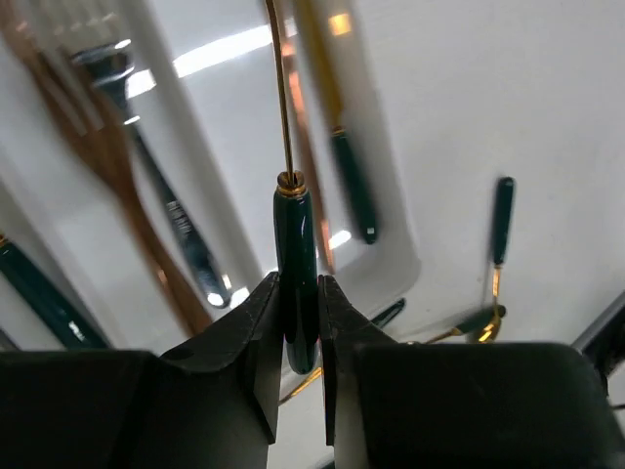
The distance between the lens and the spot at pixel <229, 113> is 0.213 m.
The image puts the spot at pixel <258, 404> at a depth of 0.079 m.
From the lens, the spot at pixel <52, 185> is about 0.178 m away.
Between the spot at pixel <78, 237> and the spot at pixel <480, 362>, the nearer to the camera turns out to be the spot at pixel <480, 362>.
